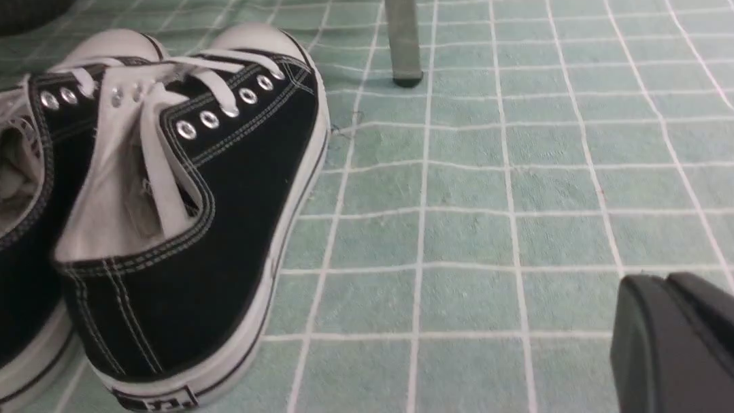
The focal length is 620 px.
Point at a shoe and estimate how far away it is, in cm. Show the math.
Position in the image: (212, 136)
Edges: (84, 185), (285, 242)
Size in the image = sqrt((285 - 84)^2 + (242 - 185)^2) = 209 px
Real size ≈ 9.1 cm
Depth = focal length * real size / size in the image = 620 * 9.1 / 209 = 27.0 cm
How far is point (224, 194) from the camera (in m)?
0.260
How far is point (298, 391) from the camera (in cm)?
25.4
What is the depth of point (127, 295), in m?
0.211
